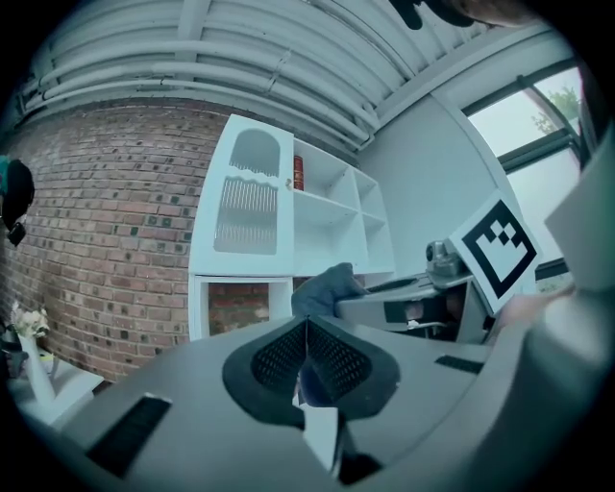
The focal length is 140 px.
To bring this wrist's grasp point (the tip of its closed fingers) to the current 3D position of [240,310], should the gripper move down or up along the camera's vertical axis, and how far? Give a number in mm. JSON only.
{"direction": "down", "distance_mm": 256}

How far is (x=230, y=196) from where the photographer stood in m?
0.401

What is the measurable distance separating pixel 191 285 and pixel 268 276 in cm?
21.4

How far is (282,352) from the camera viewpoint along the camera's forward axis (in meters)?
0.076

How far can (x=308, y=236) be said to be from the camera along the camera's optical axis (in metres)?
0.832

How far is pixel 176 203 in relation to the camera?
0.550 meters

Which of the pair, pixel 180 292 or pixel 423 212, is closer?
pixel 180 292

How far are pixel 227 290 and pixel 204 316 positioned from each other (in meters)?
0.255

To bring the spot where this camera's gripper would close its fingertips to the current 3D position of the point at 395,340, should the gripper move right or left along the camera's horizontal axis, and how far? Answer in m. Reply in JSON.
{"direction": "right", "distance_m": 0.040}

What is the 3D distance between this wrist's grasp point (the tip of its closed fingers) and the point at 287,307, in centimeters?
37.2

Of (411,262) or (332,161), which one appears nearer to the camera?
(332,161)

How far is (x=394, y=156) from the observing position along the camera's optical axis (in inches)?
45.82

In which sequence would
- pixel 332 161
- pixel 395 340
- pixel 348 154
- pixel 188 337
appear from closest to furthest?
pixel 395 340
pixel 188 337
pixel 332 161
pixel 348 154

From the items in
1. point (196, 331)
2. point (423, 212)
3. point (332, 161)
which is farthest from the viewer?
point (423, 212)

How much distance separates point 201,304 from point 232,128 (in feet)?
2.070

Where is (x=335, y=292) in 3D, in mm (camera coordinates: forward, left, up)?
(152, -31, -51)

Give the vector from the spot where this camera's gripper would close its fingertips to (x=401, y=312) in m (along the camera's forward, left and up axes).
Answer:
(-0.013, -0.066, 0.000)

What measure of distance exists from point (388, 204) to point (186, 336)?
5.513 feet

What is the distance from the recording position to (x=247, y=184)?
0.439 meters

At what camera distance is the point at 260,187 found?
1.520ft

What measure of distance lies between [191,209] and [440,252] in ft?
2.821

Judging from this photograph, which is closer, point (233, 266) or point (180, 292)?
point (233, 266)

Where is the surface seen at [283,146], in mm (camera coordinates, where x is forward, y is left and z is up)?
(551, 102, 428)

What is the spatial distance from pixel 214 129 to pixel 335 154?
3.604 feet

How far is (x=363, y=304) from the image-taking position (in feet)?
0.395

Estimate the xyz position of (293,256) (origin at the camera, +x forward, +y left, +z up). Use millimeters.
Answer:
(464, 45, -34)

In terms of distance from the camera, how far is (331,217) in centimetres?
79.1
